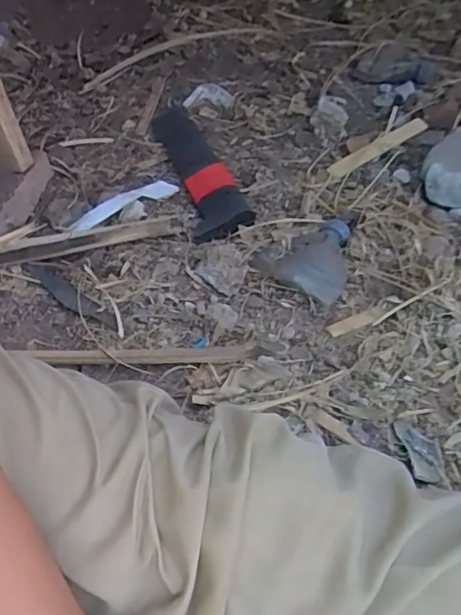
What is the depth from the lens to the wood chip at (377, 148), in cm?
78.1
